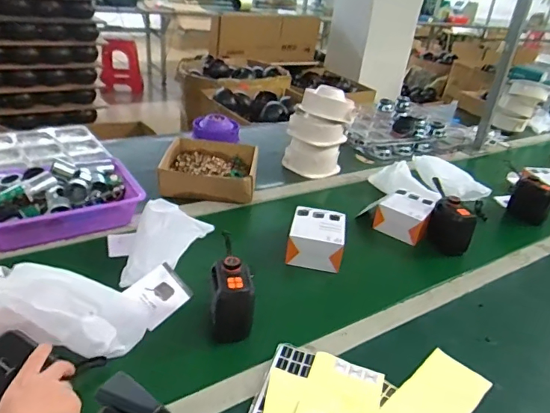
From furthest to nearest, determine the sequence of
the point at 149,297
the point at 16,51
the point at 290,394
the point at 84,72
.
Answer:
the point at 84,72 > the point at 16,51 > the point at 149,297 > the point at 290,394

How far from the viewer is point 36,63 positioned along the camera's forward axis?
7.151ft

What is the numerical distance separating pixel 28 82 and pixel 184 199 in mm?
1639

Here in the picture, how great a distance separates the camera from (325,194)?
4.146 ft

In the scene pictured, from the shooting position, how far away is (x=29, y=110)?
7.192ft

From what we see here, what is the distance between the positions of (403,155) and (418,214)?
0.453m

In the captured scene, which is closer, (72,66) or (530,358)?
(530,358)

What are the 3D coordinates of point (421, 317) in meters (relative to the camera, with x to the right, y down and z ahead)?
(0.237, 0.179, 0.713)

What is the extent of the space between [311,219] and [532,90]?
1209 millimetres

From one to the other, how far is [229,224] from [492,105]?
960mm

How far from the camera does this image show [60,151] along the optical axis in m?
1.107

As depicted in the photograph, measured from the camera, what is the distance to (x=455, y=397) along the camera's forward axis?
0.572 meters

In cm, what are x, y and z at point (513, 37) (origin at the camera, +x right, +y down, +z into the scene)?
(71.5, -50.5, 131.7)

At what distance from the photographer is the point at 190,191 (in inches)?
38.34

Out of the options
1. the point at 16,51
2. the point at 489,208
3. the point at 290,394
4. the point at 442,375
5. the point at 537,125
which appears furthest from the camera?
the point at 16,51

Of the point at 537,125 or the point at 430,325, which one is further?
the point at 537,125

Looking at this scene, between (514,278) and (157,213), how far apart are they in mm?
672

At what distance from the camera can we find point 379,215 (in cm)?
95.3

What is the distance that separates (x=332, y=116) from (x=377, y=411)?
29.70 inches

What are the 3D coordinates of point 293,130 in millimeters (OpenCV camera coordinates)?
(48, -199, 1170)

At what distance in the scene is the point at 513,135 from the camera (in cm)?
163.2

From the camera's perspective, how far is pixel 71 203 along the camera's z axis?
0.804m

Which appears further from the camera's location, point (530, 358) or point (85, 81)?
point (85, 81)
